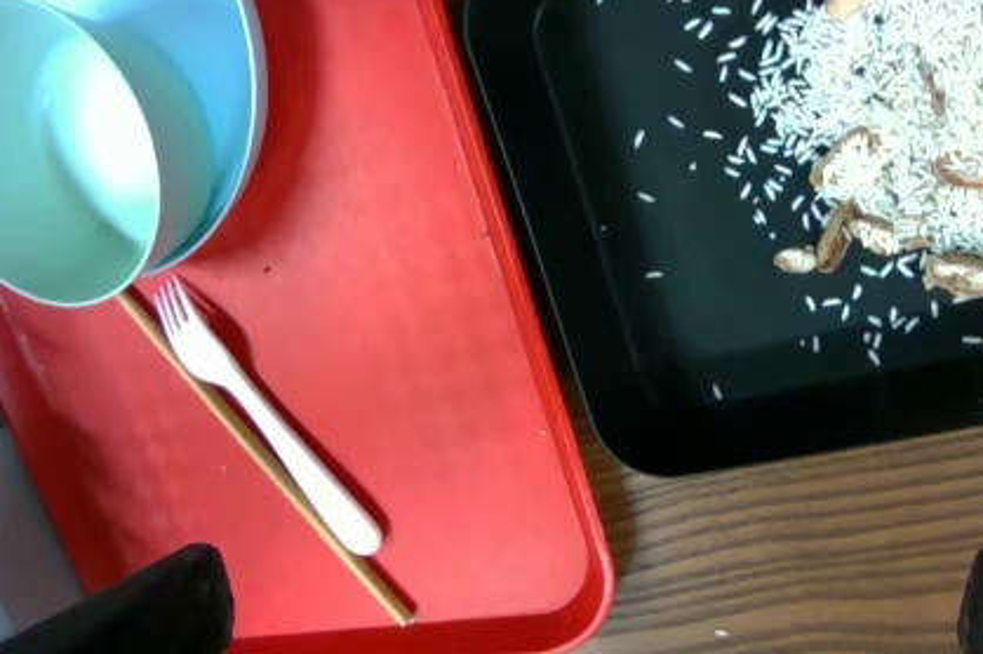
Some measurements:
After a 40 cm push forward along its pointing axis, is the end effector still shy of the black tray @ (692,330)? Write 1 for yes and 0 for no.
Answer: 0
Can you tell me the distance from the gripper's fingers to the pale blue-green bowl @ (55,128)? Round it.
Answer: Approx. 36 cm
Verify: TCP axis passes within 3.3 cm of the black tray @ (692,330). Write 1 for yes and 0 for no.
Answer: 0
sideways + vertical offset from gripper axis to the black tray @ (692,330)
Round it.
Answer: 4 cm right, 6 cm down
